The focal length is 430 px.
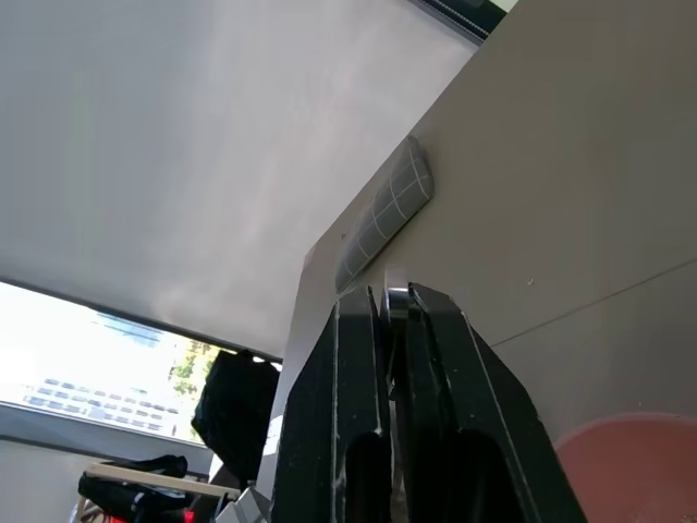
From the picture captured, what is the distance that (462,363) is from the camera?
0.067 metres

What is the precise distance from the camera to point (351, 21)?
2.274 ft

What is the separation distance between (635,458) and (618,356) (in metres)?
0.063

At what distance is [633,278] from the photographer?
0.244 m

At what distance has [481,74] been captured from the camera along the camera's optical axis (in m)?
0.490

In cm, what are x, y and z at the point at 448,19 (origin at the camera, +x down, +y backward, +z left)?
(-36.9, -65.1, -15.9)

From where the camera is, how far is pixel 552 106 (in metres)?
0.359

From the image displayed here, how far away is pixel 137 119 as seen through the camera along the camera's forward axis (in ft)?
2.831

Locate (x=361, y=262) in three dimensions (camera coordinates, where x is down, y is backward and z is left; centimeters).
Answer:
(-0.2, -58.8, -2.5)

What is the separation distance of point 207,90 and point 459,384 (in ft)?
2.835

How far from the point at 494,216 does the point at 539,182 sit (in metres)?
0.049

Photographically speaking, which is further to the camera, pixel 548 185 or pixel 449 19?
pixel 449 19

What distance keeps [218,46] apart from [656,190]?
71.5 centimetres

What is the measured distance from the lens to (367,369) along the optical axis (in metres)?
0.065

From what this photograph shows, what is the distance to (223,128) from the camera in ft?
2.854

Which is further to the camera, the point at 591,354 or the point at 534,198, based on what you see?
the point at 534,198

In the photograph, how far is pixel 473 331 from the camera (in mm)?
75

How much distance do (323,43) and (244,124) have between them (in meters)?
0.232

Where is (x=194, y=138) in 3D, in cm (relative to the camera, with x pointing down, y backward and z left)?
(-25.6, -89.1, 30.5)

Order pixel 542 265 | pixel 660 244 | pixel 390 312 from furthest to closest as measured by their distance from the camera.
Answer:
pixel 542 265 → pixel 660 244 → pixel 390 312

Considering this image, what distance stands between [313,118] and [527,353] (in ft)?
2.213

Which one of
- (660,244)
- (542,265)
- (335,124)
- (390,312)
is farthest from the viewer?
(335,124)

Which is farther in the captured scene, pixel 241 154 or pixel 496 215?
pixel 241 154
